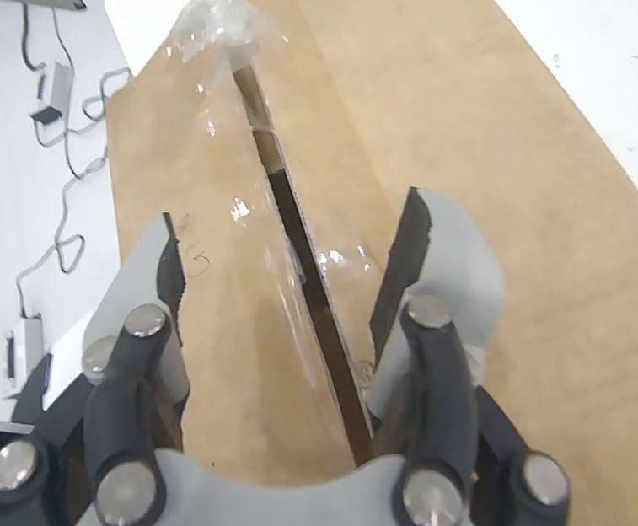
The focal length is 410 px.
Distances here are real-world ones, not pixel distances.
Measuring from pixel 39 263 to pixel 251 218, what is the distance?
1567 millimetres

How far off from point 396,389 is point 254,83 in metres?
0.188

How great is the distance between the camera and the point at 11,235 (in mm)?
1488

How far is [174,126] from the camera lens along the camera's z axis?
0.759ft

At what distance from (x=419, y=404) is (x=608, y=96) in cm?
34.1

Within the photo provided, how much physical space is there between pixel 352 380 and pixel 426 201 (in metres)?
0.084

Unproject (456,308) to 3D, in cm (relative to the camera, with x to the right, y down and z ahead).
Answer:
(2.9, 1.0, 9.1)

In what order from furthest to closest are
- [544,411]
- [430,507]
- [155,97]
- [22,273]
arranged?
1. [22,273]
2. [155,97]
3. [544,411]
4. [430,507]

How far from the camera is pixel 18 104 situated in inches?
64.79

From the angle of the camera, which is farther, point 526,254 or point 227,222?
point 227,222

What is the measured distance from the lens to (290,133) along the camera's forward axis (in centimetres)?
20.0

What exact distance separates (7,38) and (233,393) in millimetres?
2561

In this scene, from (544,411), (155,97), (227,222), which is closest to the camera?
(544,411)

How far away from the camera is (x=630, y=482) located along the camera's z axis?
12.9 cm

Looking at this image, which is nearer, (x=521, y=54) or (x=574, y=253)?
(x=574, y=253)

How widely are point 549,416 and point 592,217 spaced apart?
0.070 m

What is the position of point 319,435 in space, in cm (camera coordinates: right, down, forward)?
(-0.1, 6.7, 16.2)

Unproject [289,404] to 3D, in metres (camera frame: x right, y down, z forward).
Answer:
(-0.014, 0.058, 0.170)

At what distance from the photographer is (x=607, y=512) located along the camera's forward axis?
5.13 inches

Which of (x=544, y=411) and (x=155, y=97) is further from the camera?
(x=155, y=97)

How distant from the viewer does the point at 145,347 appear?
0.080 metres

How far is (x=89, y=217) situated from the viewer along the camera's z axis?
4.431 ft

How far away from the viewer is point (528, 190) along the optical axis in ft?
0.514
